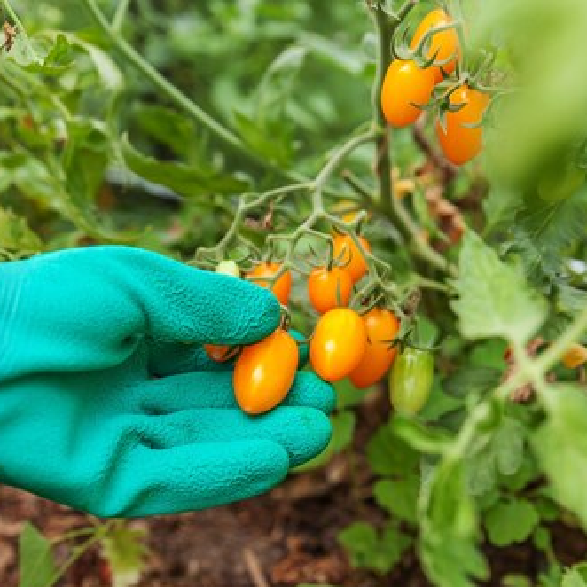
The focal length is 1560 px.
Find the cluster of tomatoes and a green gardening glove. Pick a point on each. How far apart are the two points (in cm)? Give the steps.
Cluster of tomatoes: pixel (328, 337), depth ≈ 68.4 cm
Green gardening glove: pixel (59, 371), depth ≈ 66.9 cm
Difference across the image ≈ 11.8 cm
Depth difference = 68.4 - 66.9 = 1.5 cm
Total distance = √(difference across the image² + depth difference²) = √(11.8² + 1.5²) = 11.9 cm
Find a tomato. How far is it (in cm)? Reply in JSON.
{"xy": [266, 373], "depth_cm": 69.3}
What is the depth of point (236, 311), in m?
0.679
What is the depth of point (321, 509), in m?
0.958
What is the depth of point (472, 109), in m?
0.684
